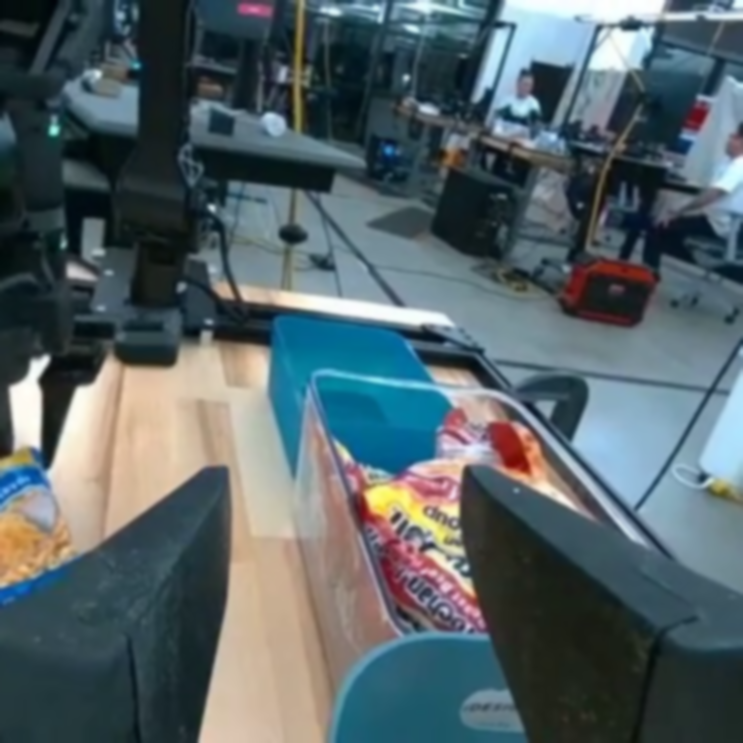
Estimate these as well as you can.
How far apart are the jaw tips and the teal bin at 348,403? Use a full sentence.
The straight-line distance between the gripper tips and the teal bin at 348,403 is 36.0 cm.
